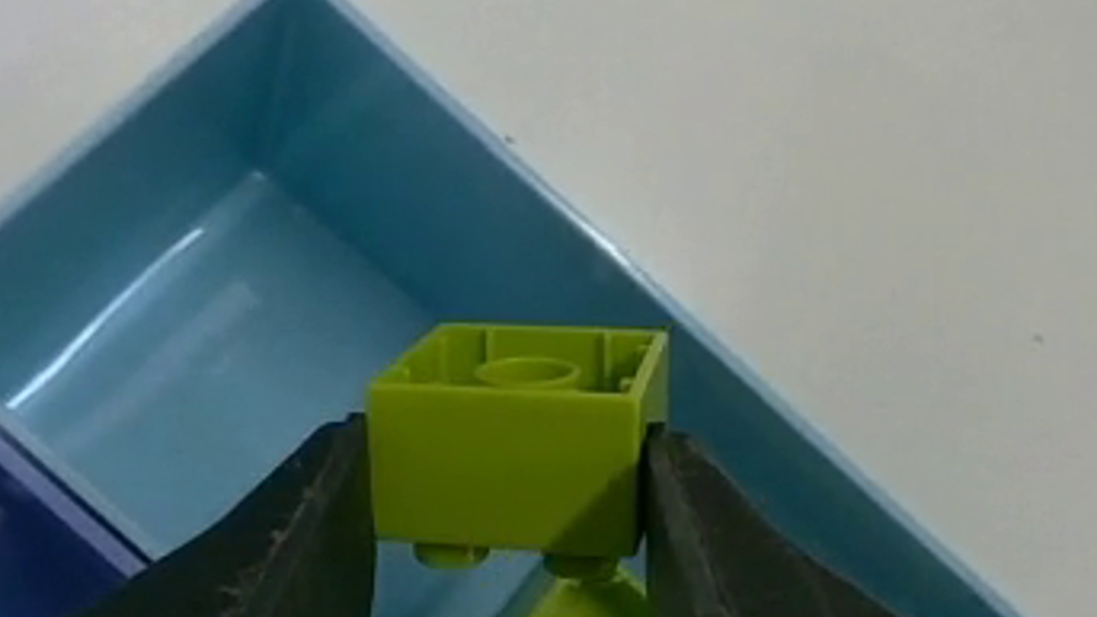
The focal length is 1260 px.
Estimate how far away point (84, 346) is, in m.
0.218
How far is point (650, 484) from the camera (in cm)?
13.8
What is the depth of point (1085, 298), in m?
0.291
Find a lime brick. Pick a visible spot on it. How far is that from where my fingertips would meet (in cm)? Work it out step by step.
Where the fingertips would meet: pixel (511, 457), depth ≈ 14.9 cm
Lime brick: pixel (519, 413), depth ≈ 14.2 cm
Forward = object depth - fingertip depth = 14.2 - 14.9 = -0.7 cm
Right of the fingertips ≈ 0.1 cm
Down from the fingertips ≈ -0.6 cm
Straight-line distance = sqrt(forward^2 + right^2 + down^2) = sqrt((-0.7)^2 + 0.1^2 + (-0.6)^2) = 0.9 cm
